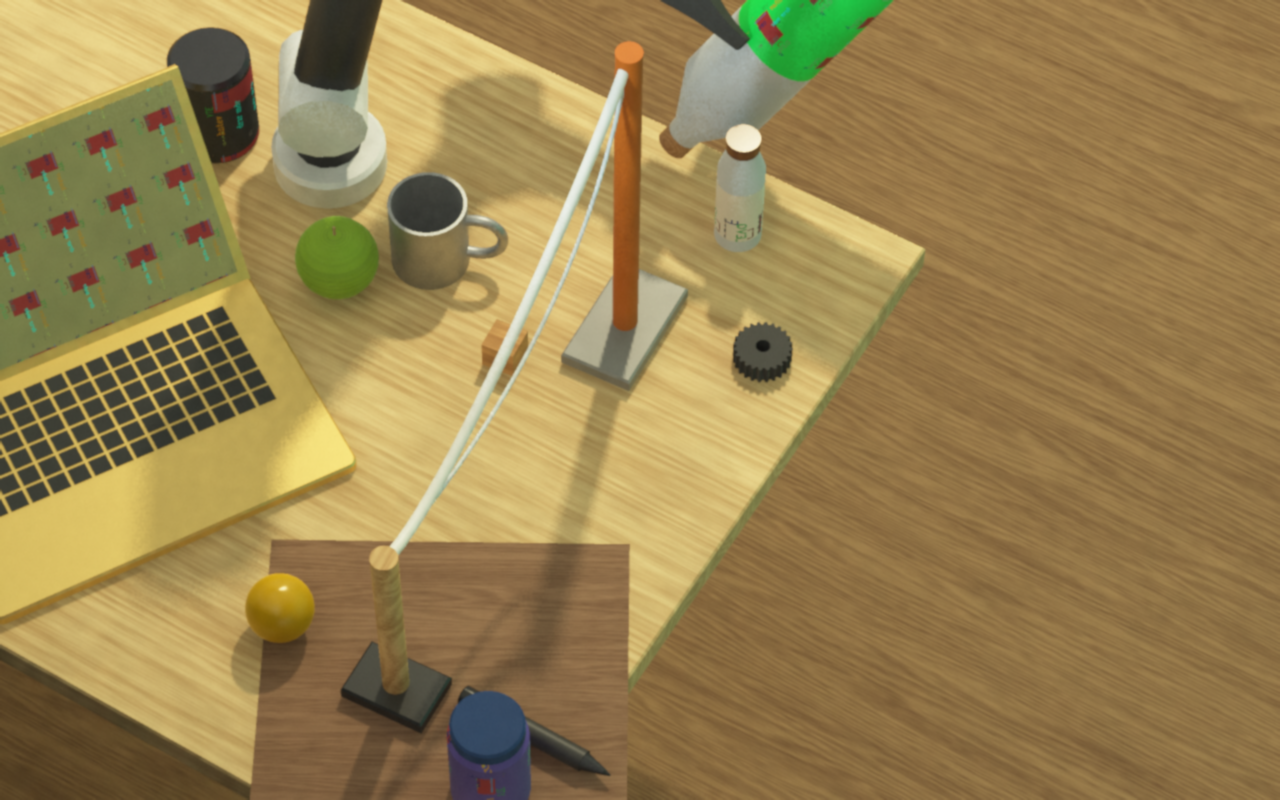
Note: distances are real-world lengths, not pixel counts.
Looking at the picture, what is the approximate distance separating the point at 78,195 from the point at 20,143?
2.72 inches

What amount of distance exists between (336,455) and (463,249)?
22.8cm

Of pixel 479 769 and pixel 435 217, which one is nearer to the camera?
pixel 479 769

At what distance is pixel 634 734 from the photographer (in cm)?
339.1

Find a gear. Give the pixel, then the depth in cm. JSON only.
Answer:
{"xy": [762, 352], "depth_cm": 289.1}

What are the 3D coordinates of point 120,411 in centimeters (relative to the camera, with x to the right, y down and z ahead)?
(-44.4, 1.0, 285.5)

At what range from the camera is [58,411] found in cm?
285.5

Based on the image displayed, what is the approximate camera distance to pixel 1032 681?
343.2cm

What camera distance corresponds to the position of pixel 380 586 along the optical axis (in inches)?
100.84

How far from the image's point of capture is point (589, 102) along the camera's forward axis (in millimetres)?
3070

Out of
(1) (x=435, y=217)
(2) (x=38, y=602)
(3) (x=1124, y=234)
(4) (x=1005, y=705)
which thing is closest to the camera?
(2) (x=38, y=602)

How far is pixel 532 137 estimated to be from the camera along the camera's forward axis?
3.05 metres

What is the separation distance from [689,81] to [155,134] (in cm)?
46.5

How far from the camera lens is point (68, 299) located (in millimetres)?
2875

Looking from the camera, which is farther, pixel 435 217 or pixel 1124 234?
pixel 1124 234

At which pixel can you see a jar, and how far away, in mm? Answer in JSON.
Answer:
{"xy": [489, 749], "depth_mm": 2566}

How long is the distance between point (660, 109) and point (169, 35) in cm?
87.5

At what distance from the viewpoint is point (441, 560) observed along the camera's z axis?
278.9cm

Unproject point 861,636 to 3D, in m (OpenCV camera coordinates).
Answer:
(0.230, 0.245, 3.459)
